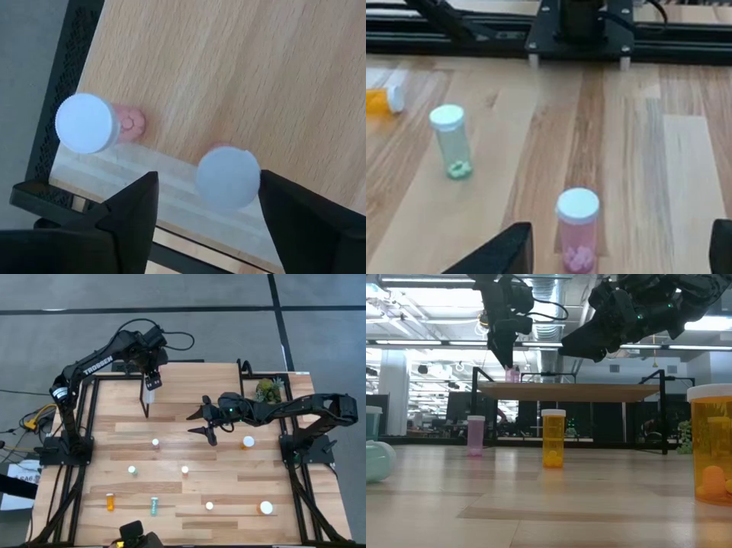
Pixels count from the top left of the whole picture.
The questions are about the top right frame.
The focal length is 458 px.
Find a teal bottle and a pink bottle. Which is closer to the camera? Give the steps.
Teal bottle: at (451, 140), depth ~ 36.8 cm
Pink bottle: at (575, 231), depth ~ 28.8 cm
Compare the depths: 28.8 < 36.8
Answer: pink bottle
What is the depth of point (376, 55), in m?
0.565
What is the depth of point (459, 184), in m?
0.390
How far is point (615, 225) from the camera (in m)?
0.355
